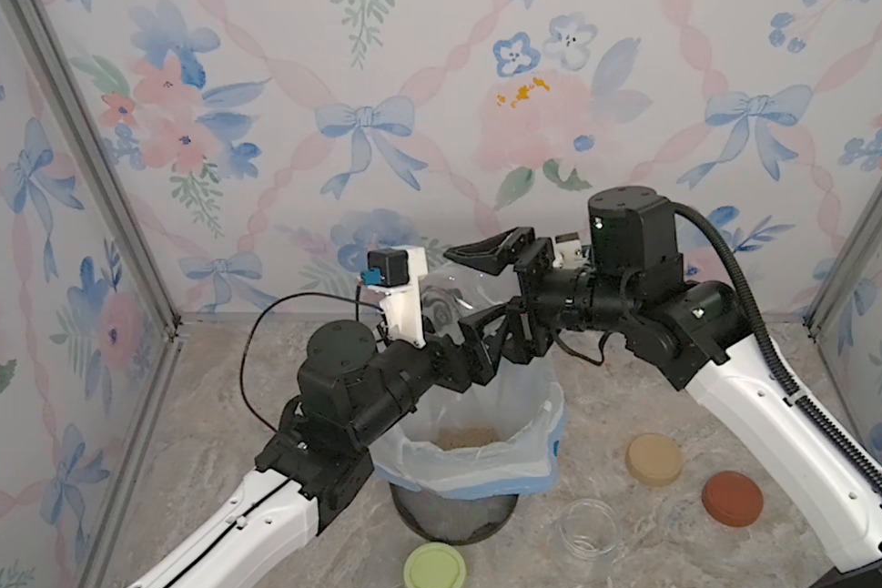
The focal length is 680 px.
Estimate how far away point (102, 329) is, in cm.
106.9
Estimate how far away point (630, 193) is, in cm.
57.1
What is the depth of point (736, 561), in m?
0.945
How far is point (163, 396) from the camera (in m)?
1.155
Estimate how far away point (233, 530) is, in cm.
50.8
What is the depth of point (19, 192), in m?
0.858
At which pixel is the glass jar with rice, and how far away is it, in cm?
(593, 529), 97.1 cm
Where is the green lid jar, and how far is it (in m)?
(433, 576), 0.858 m
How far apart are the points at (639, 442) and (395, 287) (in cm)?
58.6
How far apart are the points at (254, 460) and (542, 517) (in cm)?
52.8
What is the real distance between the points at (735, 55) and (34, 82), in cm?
92.9
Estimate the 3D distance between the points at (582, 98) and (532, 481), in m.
0.552
